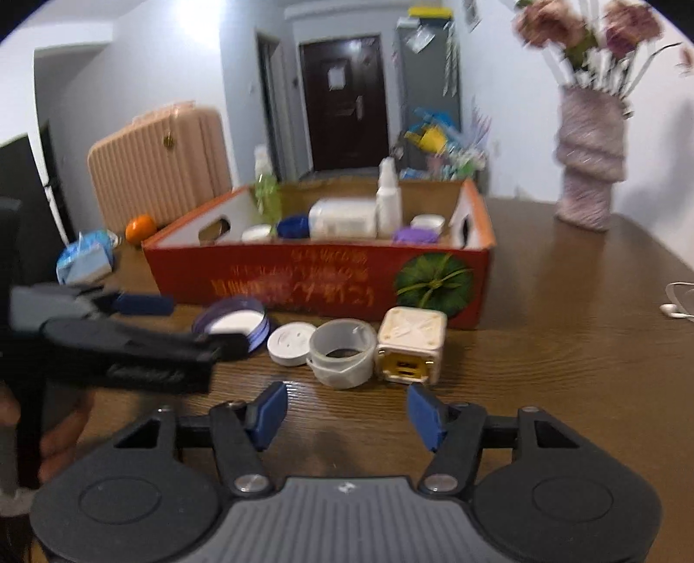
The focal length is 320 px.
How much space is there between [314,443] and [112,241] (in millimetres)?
672

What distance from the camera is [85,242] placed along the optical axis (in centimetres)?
39.3

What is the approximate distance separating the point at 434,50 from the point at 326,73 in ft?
7.181

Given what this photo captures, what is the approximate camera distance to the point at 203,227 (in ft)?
1.195

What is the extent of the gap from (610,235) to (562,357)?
36.9cm

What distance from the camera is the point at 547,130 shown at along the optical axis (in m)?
0.875

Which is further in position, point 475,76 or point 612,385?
point 475,76

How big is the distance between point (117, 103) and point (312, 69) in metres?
2.707

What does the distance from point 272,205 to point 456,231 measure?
25.2 cm

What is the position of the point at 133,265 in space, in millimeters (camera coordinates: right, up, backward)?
(-348, 75, -436)

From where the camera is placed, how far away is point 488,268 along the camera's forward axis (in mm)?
209

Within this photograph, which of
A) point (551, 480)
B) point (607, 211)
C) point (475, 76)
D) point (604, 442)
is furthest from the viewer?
point (475, 76)

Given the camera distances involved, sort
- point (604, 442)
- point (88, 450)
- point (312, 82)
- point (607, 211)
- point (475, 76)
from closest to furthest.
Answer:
point (604, 442)
point (88, 450)
point (607, 211)
point (475, 76)
point (312, 82)

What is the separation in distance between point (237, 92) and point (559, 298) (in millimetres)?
3105

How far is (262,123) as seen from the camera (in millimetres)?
2916

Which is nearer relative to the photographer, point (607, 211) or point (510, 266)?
point (510, 266)

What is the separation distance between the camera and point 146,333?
133 mm

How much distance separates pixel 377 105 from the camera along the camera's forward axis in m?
3.840

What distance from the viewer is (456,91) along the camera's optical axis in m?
2.241

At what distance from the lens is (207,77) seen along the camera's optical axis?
200.9 cm

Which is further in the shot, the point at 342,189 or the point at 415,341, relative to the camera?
the point at 342,189

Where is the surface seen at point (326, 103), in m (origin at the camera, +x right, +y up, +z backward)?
(-0.309, 2.974, -3.904)

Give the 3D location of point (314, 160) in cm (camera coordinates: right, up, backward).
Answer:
(-51.1, 226.9, -442.3)
